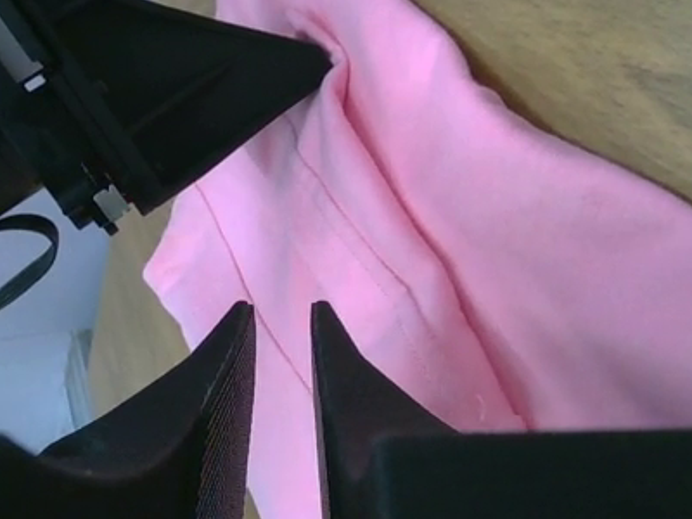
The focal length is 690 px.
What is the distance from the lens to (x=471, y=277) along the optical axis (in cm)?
18.3

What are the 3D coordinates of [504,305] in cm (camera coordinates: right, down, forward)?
(3.9, 1.1, 17.3)

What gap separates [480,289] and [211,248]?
0.183 metres

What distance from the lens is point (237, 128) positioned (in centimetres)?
22.1

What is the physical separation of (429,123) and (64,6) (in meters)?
0.110

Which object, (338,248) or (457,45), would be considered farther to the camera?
(338,248)

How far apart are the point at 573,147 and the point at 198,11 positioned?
0.860ft

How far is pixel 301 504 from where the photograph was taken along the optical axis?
26.0 cm

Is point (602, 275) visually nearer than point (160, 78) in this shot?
Yes

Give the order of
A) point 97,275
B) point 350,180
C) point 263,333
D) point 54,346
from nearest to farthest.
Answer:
point 350,180 < point 263,333 < point 97,275 < point 54,346

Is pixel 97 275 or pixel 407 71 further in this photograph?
pixel 97 275

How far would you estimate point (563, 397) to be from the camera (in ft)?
0.520

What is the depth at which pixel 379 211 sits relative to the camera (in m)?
0.215

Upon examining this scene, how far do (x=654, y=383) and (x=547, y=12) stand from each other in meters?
0.085

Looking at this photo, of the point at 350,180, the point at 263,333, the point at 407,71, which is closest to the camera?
the point at 407,71

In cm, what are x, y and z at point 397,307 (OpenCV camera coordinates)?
(1.5, 1.4, 20.8)

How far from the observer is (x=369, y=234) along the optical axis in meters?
0.220

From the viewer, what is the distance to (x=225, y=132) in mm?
219

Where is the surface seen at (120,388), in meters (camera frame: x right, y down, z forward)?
(-0.167, 0.095, 0.501)

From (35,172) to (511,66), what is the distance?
12.9 cm

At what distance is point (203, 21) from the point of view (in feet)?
0.686

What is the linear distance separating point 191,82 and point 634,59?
0.422 feet

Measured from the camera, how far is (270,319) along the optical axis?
11.01 inches
